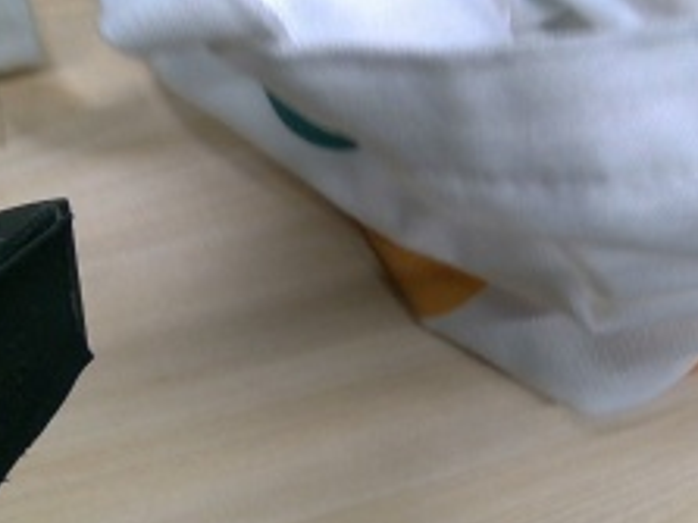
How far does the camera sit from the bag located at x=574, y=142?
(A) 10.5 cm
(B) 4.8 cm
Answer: (A) 10.5 cm
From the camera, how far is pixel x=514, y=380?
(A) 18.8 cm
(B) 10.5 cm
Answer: (A) 18.8 cm
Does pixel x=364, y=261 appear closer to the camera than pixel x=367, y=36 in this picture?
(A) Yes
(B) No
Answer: (B) No
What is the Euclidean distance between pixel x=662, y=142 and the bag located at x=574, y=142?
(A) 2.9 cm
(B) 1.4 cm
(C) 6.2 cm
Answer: (B) 1.4 cm
